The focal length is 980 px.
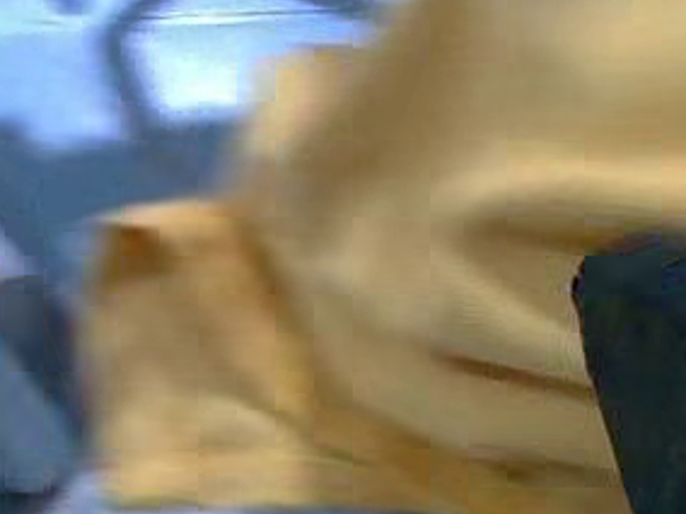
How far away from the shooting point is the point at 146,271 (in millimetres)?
178

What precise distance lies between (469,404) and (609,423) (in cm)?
3.7

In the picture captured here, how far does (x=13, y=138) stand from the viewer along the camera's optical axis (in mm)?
275

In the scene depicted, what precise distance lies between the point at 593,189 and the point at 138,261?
9.1 cm

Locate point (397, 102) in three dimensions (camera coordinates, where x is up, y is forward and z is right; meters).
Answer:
(0.023, 0.150, 0.008)

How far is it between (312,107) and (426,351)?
0.046 meters

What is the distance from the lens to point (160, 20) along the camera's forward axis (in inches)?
11.59

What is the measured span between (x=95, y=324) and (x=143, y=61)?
0.425ft

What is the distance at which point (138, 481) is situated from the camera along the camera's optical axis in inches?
6.59

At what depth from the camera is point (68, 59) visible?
293 millimetres

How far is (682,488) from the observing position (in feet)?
0.285

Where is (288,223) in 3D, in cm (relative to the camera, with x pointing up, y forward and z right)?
(0.6, 16.6, -0.9)

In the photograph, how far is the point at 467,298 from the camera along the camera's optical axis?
0.428 ft

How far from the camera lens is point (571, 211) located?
0.116 metres

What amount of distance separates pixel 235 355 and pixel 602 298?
0.281 ft

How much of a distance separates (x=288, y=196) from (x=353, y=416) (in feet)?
0.123

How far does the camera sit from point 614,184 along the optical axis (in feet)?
0.375

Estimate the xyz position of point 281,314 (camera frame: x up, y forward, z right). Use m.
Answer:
(-0.010, 0.173, -0.011)
